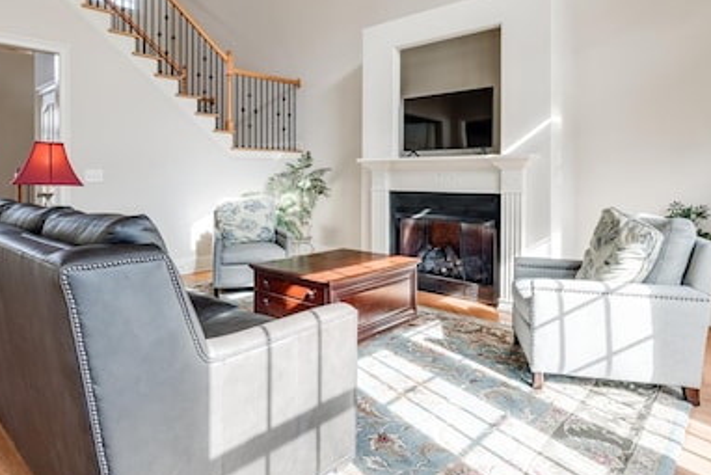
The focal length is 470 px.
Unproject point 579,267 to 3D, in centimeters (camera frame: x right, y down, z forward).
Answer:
(135, 16, 300)

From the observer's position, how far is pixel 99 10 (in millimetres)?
4365

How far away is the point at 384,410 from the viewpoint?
2.32 metres

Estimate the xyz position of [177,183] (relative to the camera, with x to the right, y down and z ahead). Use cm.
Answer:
(-205, -64, 523)

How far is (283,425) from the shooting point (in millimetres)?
1572

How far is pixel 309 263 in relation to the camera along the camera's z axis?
3412 mm

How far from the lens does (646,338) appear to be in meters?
2.46

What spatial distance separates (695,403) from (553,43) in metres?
2.60

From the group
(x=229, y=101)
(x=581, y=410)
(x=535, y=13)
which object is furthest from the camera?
(x=229, y=101)

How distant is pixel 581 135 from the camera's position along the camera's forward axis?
401 cm

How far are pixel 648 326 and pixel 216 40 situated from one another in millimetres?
6994

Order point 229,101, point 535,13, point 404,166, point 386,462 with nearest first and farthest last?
point 386,462 → point 535,13 → point 404,166 → point 229,101

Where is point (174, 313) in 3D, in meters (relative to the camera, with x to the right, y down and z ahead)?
(-0.46, 0.19, 1.20)

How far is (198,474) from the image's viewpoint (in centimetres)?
134

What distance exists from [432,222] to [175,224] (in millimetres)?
2870

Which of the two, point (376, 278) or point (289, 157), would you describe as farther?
point (289, 157)

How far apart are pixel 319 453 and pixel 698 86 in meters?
3.66

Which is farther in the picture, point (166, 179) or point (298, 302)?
point (166, 179)

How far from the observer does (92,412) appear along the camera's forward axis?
1106 millimetres

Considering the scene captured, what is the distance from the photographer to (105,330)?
107 cm

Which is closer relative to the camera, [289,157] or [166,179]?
[166,179]

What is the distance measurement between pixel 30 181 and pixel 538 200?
3842mm

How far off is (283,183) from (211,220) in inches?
39.7
